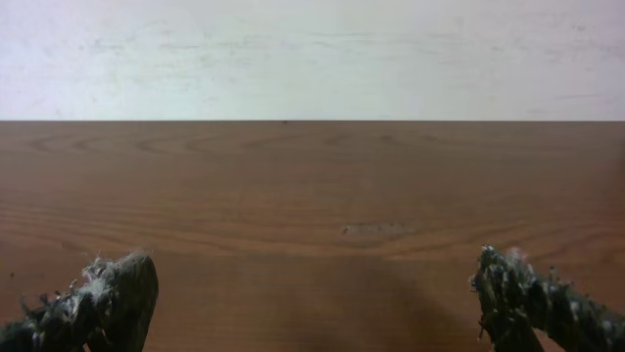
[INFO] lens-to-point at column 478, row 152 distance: 50.6 cm.
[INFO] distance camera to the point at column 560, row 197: 40.4 cm.
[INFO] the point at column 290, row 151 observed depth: 52.1 cm.
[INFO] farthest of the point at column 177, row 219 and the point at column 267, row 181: The point at column 267, row 181.
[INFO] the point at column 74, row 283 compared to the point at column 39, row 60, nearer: The point at column 74, row 283.
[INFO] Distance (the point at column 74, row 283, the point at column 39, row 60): 52.0 cm.
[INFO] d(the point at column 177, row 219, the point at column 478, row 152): 45.3 cm.
